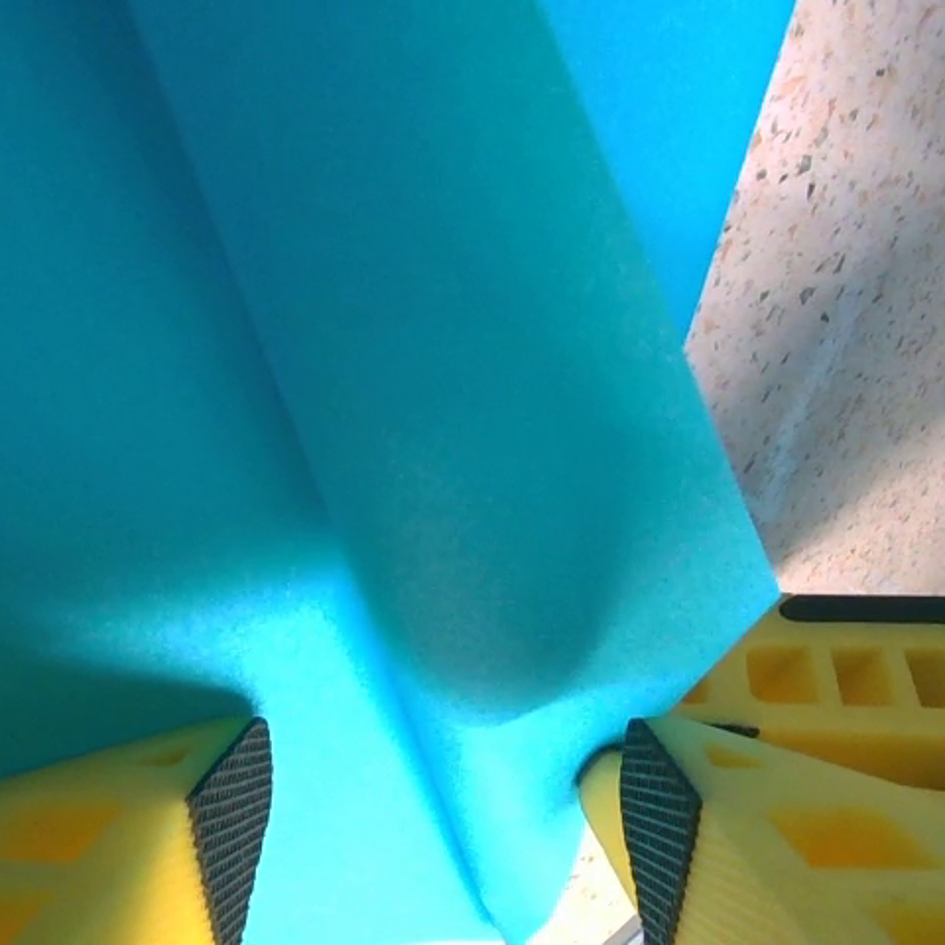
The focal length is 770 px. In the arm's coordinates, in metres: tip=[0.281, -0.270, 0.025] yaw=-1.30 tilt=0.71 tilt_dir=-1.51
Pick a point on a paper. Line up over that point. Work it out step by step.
Paper: at (589, 394)
Going straight down, the gripper lands at: (400, 710)
Error right in the image ≈ 0.027 m
Error up in the image ≈ 0.037 m
Image right, in the arm's axes = (cos(yaw), sin(yaw)) = (cos(-1.30), sin(-1.30)) = (0.267, -0.964)
Image up, in the arm's axes = (-sin(yaw), cos(yaw)) = (0.964, 0.267)
Move = error right · image right + error up · image up = 0.027 · (0.267, -0.964) + 0.037 · (0.964, 0.267) = (0.043, -0.016) m
New position = tip + move = (0.281, -0.270) + (0.043, -0.016) = (0.324, -0.286) m
Length of the move = √(0.043² + (-0.016)²) = 0.046 m
Lined up before moving (within 0.02 m)? 0.046 ≥ 0.02, so no
